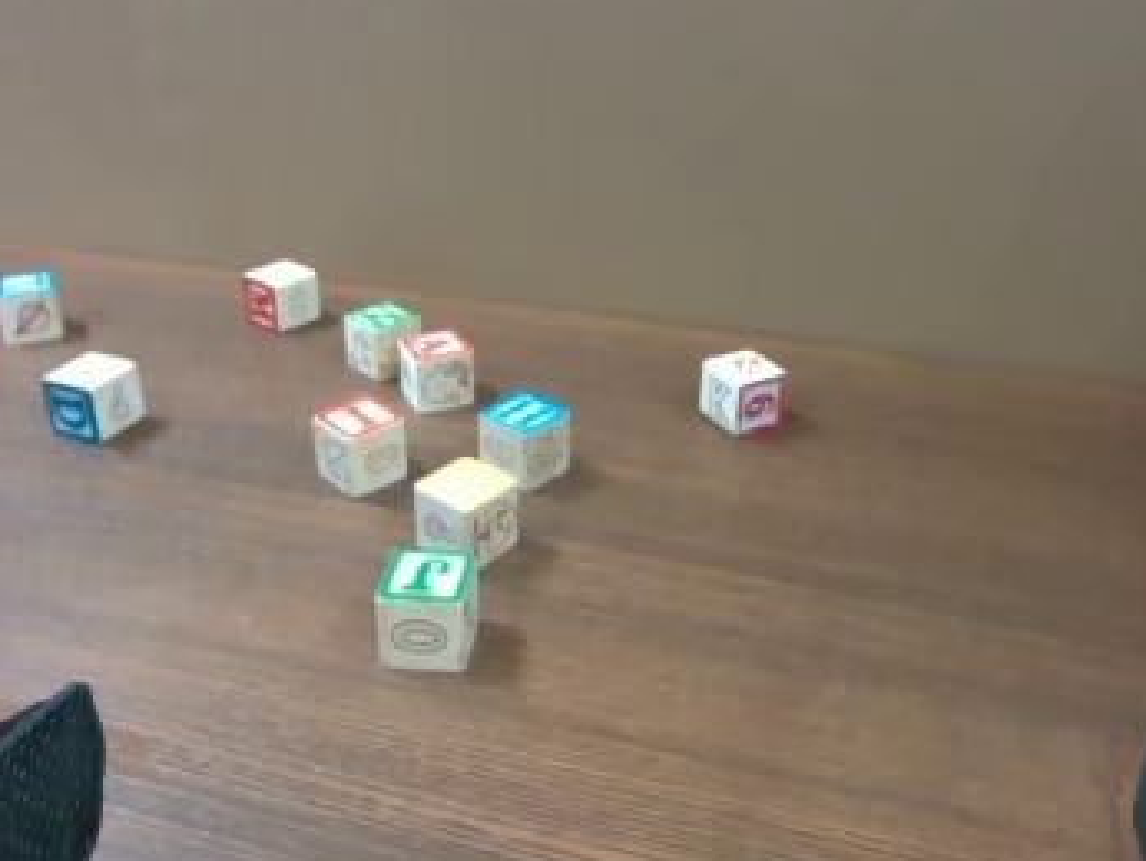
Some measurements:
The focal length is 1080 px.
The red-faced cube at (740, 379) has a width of 4.4 cm.
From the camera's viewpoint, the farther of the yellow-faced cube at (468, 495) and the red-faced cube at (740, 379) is the red-faced cube.
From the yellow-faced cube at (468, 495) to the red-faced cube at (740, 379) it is 16.0 cm.
